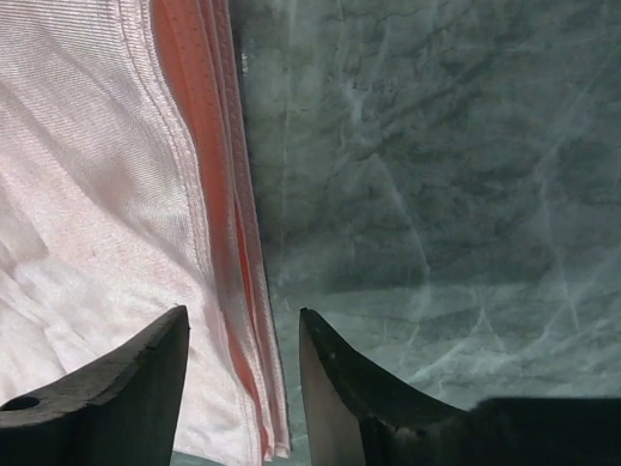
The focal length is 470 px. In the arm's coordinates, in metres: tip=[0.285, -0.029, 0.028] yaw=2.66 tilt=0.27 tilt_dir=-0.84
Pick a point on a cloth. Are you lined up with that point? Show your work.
Cloth: pixel (55, 201)
Where the gripper would land: (254, 284)
Error right in the image: about -0.071 m
Error up in the image: about 0.020 m
Image right, in the arm's axes = (cos(yaw), sin(yaw)) = (cos(2.66), sin(2.66)) = (-0.886, 0.463)
Image up, in the arm's axes = (-sin(yaw), cos(yaw)) = (-0.463, -0.886)
Move = error right * image right + error up * image up = -0.071 * (-0.886, 0.463) + 0.020 * (-0.463, -0.886) = (0.054, -0.051) m
Target = tip + move = (0.285, -0.029) + (0.054, -0.051) = (0.339, -0.080) m
Length of the move = sqrt(0.054^2 + (-0.051)^2) = 0.074 m
Lined up (within 0.02 m)? 0.074 >= 0.02, so no
